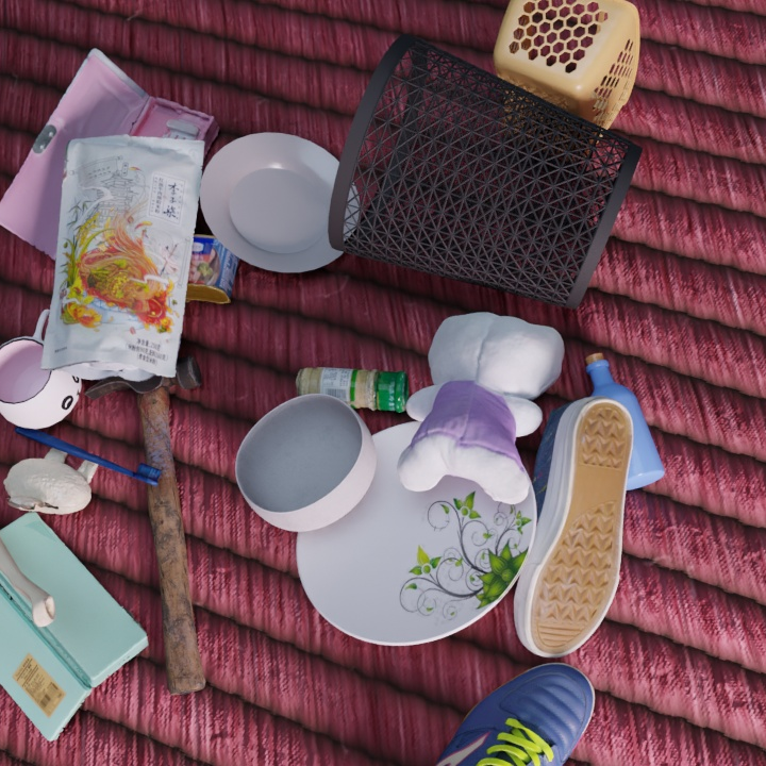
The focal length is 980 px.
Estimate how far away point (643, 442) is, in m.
0.896
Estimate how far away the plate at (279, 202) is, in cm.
104.7
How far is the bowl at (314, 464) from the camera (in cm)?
92.5
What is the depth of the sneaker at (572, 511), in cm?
88.4
